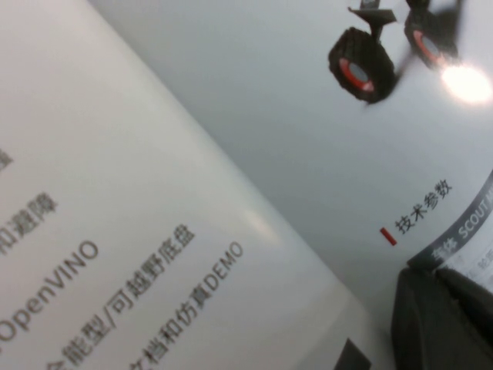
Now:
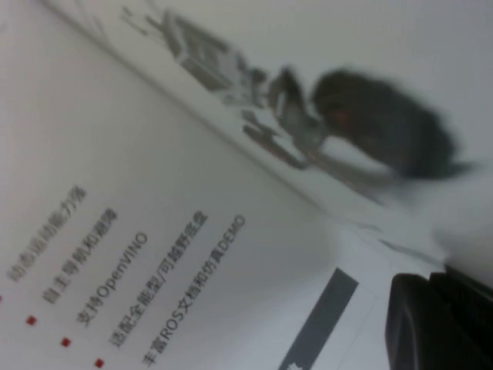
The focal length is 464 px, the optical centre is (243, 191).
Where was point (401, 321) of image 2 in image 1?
on the gripper
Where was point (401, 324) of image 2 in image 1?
on the gripper
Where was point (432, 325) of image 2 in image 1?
on the gripper
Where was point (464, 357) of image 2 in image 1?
on the gripper
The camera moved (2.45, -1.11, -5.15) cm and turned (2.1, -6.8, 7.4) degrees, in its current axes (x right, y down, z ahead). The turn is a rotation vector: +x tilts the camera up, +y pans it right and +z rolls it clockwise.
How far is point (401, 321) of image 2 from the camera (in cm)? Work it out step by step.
In image 1: it moves with the camera, so can't triangulate
Depth ≈ 10.1 cm
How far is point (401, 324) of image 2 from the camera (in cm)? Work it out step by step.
In image 1: it moves with the camera, so can't triangulate
Depth ≈ 10.1 cm
